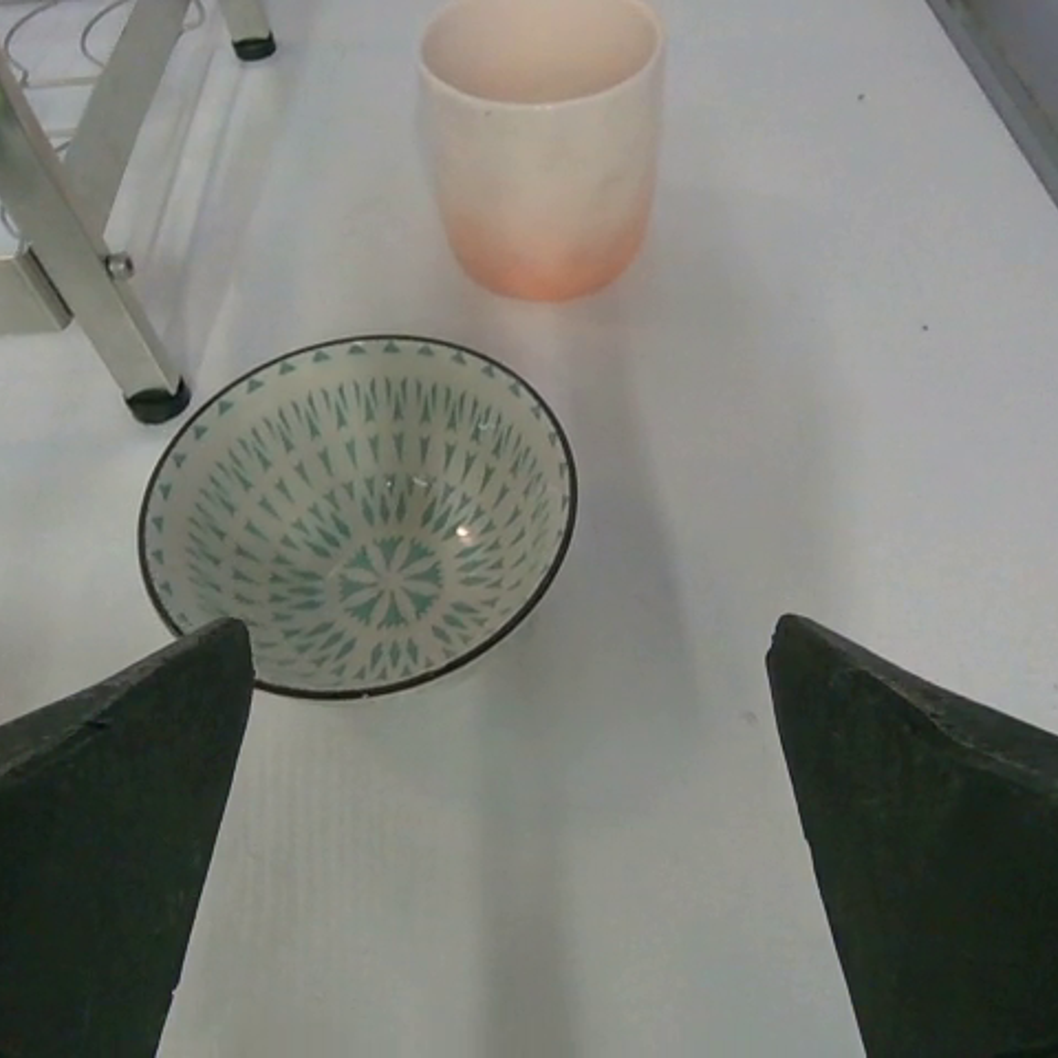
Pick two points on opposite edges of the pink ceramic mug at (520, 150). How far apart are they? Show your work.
Real size ≈ 8.0 cm
Opposite edges: (435, 150), (657, 150)
Apparent size = 657 − 435 = 222 px
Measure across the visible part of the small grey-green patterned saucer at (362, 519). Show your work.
Real size ≈ 11.3 cm
Opposite edges: (139, 516), (574, 516)
Apparent size = 574 − 139 = 435 px
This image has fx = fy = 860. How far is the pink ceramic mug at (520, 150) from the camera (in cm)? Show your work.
Distance = focal length × real size ÷ apparent size = 860 × 8.0 ÷ 222 = 31.0 cm
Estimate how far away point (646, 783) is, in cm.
24.1
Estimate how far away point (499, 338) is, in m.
0.340
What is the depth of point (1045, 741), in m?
0.092
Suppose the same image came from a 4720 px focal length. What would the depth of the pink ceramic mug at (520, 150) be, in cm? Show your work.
Distance = focal length × real size ÷ apparent size = 4720 × 8.0 ÷ 222 = 170.1 cm
